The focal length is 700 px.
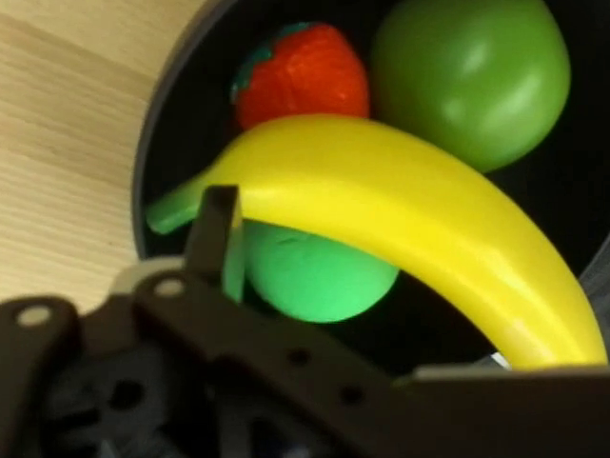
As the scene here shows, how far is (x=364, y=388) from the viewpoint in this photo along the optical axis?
8.3cm

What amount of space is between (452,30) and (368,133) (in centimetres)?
4.7

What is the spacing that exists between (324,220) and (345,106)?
0.051 metres

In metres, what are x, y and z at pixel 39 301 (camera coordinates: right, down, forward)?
(-0.039, 0.011, 0.106)

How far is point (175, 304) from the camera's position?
0.337 feet

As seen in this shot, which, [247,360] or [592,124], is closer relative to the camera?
[247,360]

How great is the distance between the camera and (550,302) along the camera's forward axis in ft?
0.621

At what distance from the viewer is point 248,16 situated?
8.61 inches

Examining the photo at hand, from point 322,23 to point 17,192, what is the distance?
12.1 cm

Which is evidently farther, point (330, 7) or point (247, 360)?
point (330, 7)

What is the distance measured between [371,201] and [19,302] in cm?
9.8

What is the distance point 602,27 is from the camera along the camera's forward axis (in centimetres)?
22.3

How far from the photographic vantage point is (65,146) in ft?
0.795

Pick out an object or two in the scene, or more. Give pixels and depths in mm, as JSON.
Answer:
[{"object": "yellow banana", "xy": [385, 179], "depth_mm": 183}, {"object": "red strawberry", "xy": [306, 74], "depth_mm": 212}, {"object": "green fruit", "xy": [472, 69], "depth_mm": 208}]

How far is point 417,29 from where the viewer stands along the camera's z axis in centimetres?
21.5

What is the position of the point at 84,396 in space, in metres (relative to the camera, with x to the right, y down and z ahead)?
(-0.032, 0.024, 0.103)

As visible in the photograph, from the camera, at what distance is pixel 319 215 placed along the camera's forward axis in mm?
184

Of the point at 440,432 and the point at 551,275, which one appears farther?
the point at 551,275
